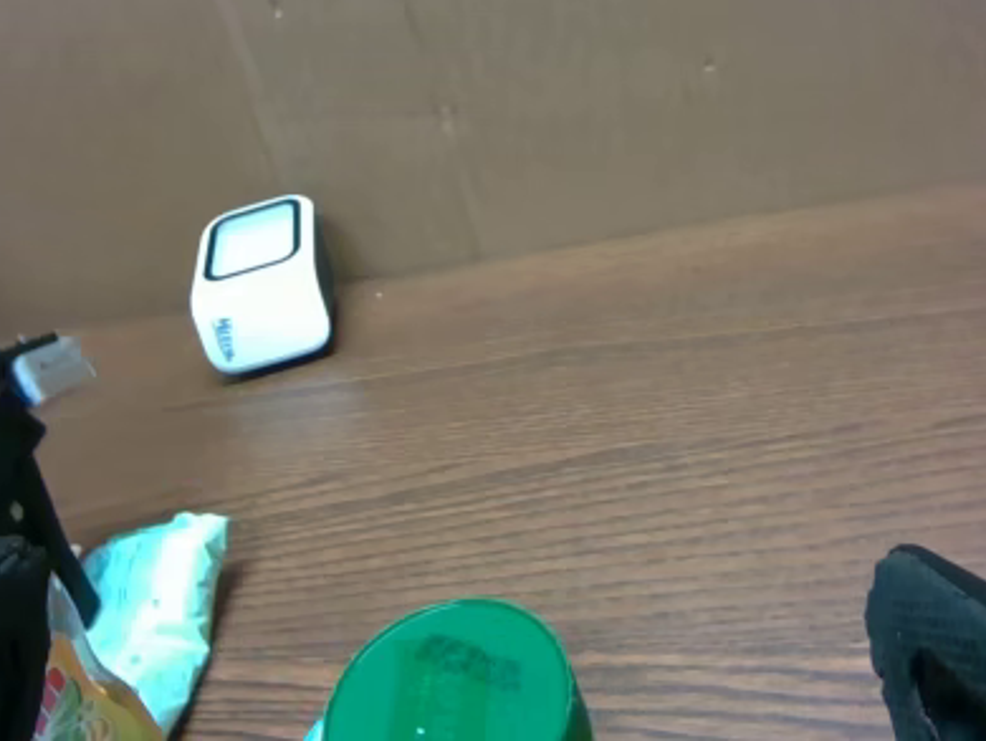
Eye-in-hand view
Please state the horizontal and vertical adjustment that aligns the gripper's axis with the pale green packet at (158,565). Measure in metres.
Left: 0.147 metres, down: 0.200 metres.
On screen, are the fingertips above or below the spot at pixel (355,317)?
Below.
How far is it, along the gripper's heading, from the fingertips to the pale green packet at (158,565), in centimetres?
About 21.2 centimetres.
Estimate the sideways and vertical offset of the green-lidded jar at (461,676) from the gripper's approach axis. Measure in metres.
Left: 0.005 metres, down: 0.108 metres.
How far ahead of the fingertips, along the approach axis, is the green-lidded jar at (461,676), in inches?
About 3.0 inches.
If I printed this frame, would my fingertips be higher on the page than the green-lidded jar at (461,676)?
Yes.
